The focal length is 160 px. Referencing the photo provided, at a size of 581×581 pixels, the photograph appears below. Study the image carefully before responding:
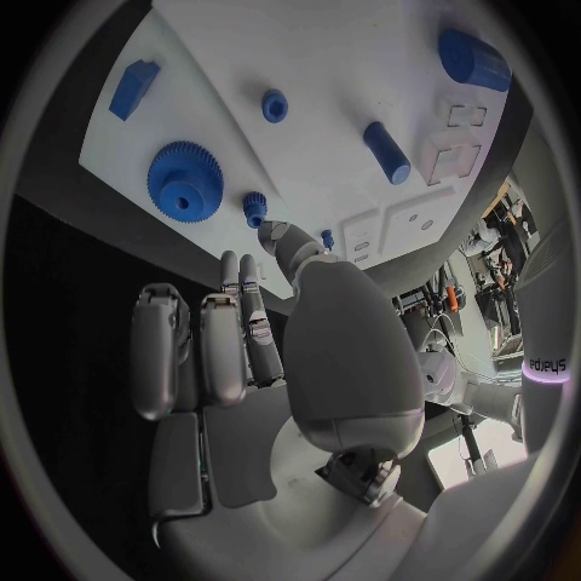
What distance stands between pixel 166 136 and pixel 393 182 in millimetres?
149

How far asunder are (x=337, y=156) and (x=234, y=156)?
76mm

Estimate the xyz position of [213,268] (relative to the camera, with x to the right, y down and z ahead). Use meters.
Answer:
(-0.107, -0.026, 0.224)

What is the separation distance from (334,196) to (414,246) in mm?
238

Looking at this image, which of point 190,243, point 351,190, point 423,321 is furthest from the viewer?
point 423,321

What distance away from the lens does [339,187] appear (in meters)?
0.14

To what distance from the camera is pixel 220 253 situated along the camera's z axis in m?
0.20

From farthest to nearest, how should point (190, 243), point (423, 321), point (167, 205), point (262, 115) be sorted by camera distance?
point (423, 321), point (190, 243), point (167, 205), point (262, 115)

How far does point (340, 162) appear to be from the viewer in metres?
0.11

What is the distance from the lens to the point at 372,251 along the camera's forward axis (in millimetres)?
245

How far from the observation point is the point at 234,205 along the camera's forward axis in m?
0.14

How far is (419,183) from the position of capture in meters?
0.14

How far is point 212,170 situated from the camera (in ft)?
0.31

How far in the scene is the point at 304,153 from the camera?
0.10 m

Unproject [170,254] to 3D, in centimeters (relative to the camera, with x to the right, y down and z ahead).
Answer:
(-15.0, -3.6, 17.6)

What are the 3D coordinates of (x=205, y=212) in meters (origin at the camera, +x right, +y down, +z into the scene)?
(-0.068, -0.052, 0.121)

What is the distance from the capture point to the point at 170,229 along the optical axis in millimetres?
142

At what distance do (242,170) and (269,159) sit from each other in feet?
0.10

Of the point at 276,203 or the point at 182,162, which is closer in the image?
the point at 182,162

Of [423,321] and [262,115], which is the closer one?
[262,115]

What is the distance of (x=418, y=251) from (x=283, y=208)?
1.098 feet

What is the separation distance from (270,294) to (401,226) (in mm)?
271
